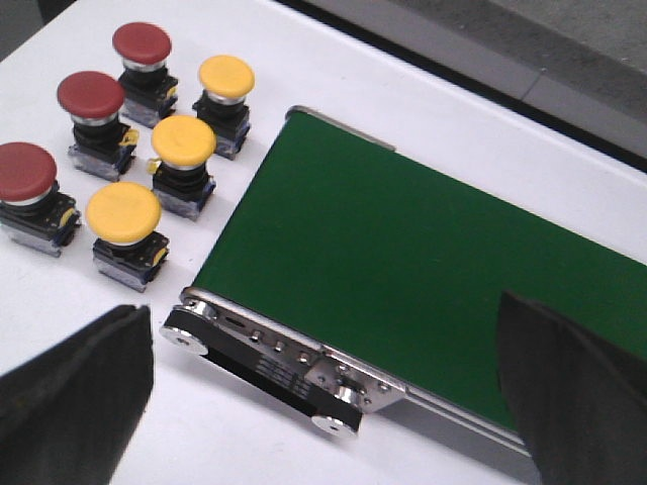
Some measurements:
1. Measured from the camera, is the spot at x=356, y=341 farther than the spot at x=492, y=16? (yes/no)
no
2. Measured from the camera, is the spot at x=614, y=212 farther than the spot at x=160, y=258? (yes/no)
yes
3. Measured from the camera, is the spot at x=21, y=57 farther than the spot at x=539, y=376? (yes/no)
yes
4. Say the depth of the spot at x=58, y=314. (Unit: cm) Answer in a sentence.
The camera's distance to the spot at x=58, y=314 comes out to 30.8 centimetres.
5. Estimate the distance that separates the spot at x=539, y=376 and the spot at x=160, y=258. (Unit: cm) Answer in a sentence.
The segment joining the spot at x=539, y=376 and the spot at x=160, y=258 has a length of 27.1 centimetres.
6. What is the distance between the spot at x=614, y=212 and the spot at x=356, y=341, measured point to point, in cm? Answer in a sentence.
The straight-line distance between the spot at x=614, y=212 and the spot at x=356, y=341 is 32.8 centimetres.
7. how far the spot at x=21, y=57 from the spot at x=492, y=16
(Unit: cm) Answer in a sentence.
The estimated distance from the spot at x=492, y=16 to the spot at x=21, y=57 is 39.6 centimetres.
